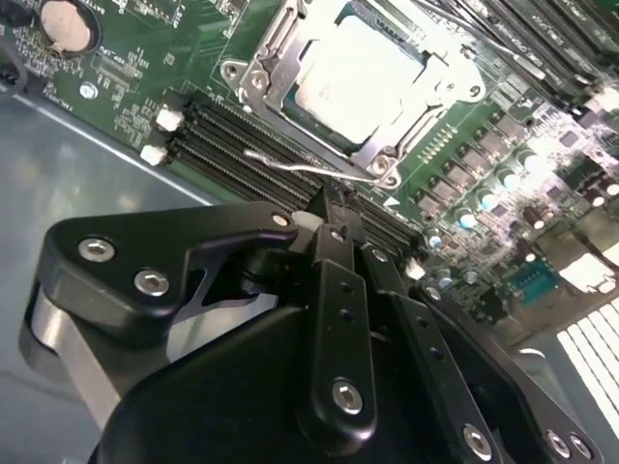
- d(the spot at pixel (209, 199), the cpu cover seen at (411, 130)) (cm): 10.9
- point-to-point distance the spot at pixel (73, 236)–the spot at pixel (97, 199) (cm): 14.6
- more distant: the spot at pixel (171, 252) or the cpu cover seen at (411, 130): cpu cover seen at (411, 130)
- viewer distance to the spot at pixel (33, 72) (cm): 17.6
- est. distance the spot at pixel (33, 72) to the spot at pixel (140, 317) (cm): 17.3
- the spot at pixel (140, 317) distance to camera (cm): 6.5
- the spot at pixel (209, 199) camera range (cm): 20.6
